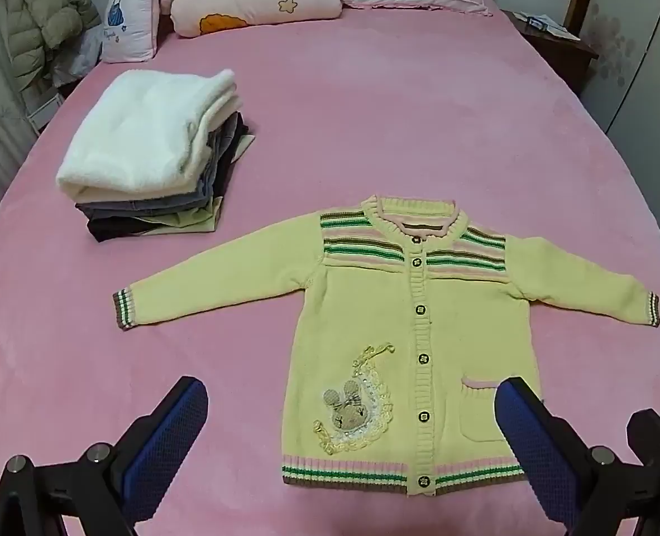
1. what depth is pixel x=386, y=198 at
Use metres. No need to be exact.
approx. 0.53 m
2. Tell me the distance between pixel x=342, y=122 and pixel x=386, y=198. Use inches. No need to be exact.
approx. 9 in
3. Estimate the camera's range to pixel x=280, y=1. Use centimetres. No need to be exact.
approx. 93 cm
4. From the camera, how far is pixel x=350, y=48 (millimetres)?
approx. 860 mm
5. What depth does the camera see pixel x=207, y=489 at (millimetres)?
approx. 323 mm
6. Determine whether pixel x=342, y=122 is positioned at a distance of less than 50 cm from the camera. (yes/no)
no
